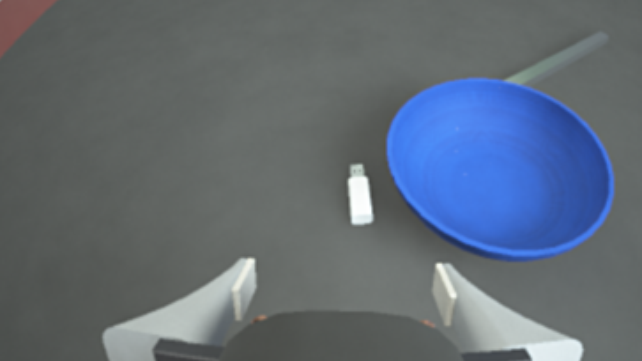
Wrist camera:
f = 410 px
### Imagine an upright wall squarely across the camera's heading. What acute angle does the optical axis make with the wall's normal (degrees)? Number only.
49

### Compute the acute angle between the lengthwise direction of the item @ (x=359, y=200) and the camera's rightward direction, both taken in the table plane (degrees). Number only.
89

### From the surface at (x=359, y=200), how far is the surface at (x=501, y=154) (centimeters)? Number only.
11.1

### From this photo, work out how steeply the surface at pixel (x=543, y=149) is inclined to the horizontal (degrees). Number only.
35

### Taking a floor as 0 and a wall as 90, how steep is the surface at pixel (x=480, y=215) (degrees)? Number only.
0

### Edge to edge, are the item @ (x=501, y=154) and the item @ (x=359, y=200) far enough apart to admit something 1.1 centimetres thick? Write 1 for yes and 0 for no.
1

